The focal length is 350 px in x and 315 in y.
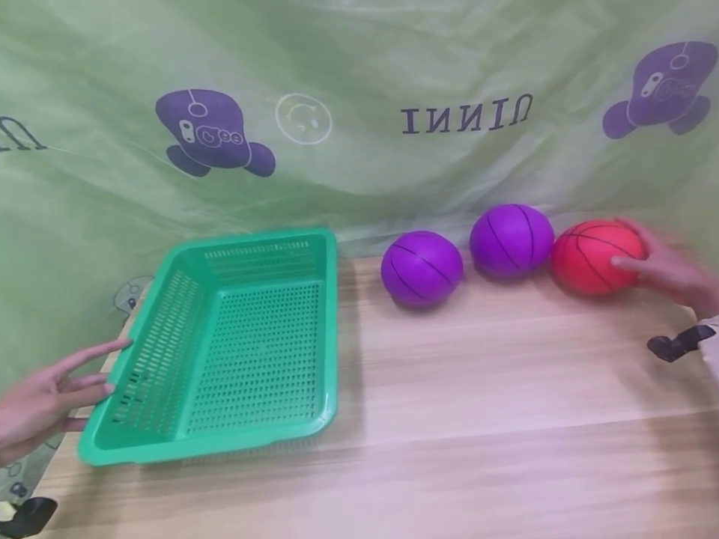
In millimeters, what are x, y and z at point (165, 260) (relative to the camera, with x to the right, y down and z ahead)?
(-294, -15, 576)

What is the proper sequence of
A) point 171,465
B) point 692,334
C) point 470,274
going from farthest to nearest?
point 470,274 → point 171,465 → point 692,334

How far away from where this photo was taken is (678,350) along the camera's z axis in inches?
14.20

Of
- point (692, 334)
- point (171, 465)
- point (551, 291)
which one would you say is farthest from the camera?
point (551, 291)

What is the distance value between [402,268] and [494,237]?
0.152 meters

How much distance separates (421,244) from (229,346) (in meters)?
0.345

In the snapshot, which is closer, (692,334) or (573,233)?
(692,334)

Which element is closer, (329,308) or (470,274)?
(329,308)

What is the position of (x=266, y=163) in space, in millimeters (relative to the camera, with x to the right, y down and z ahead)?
(-129, -166, 515)

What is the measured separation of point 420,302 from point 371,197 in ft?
0.681

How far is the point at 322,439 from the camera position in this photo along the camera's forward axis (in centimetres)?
45.8

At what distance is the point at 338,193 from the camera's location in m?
0.565

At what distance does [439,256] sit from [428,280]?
0.045m

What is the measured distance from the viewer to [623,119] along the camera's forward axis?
47.3 centimetres

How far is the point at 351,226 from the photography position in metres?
0.632

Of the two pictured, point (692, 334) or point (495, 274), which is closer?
point (692, 334)

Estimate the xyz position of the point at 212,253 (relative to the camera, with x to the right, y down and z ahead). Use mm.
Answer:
(-239, -29, 610)

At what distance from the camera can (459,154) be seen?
49.8cm

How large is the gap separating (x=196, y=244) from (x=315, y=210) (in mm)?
201

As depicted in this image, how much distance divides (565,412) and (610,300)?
22.2 centimetres

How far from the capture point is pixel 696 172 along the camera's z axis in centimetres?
48.7

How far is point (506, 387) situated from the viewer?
0.452 metres

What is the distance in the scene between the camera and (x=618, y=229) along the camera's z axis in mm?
463
